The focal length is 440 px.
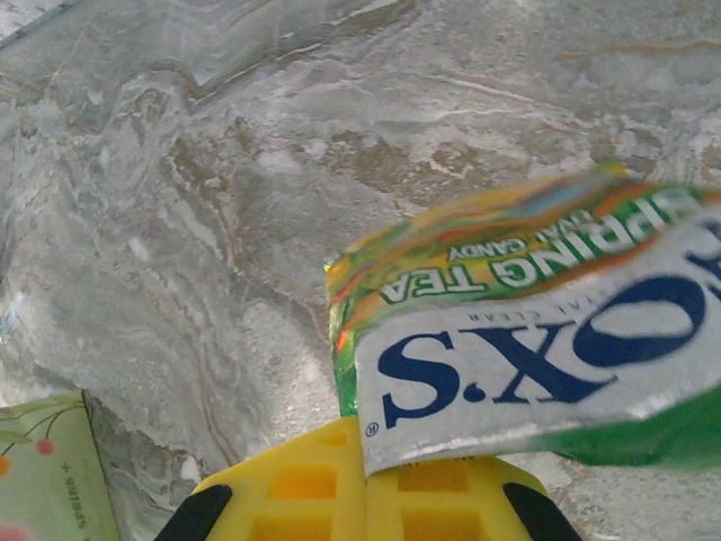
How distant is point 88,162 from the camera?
0.418 meters

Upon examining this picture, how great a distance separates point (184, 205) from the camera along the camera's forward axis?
1.097 ft

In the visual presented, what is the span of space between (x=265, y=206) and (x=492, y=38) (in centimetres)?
16.5

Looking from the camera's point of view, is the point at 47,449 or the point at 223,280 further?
the point at 47,449

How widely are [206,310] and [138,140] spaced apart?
0.581 ft

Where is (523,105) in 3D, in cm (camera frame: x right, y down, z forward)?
(7.7, -7.9, 20.8)

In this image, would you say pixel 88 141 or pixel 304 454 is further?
pixel 88 141

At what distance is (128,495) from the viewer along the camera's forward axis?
1.102 feet

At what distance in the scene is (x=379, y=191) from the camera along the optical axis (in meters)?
0.245

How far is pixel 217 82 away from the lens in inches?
12.93

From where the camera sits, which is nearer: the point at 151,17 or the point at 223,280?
the point at 223,280

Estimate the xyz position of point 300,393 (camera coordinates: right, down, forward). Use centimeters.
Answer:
(-3.7, 7.3, 26.0)

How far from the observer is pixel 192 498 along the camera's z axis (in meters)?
0.061

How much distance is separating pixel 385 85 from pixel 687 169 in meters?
0.154

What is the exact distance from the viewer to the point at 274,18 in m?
0.303

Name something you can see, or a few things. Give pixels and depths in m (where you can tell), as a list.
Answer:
- yellow-green packet [530,349]
- marble table [224,227]: 0.309 m

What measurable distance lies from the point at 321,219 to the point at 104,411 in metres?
0.262

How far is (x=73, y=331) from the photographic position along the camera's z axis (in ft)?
1.320
